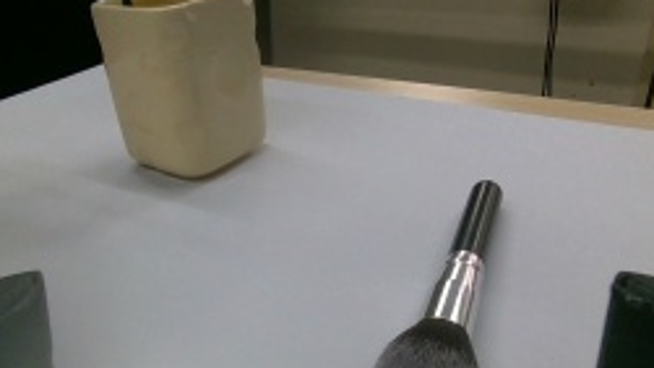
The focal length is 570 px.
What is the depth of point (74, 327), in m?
0.26
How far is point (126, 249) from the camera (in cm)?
31.0
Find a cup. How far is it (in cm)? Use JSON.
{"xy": [178, 48], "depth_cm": 32.3}
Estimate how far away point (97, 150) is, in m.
0.44
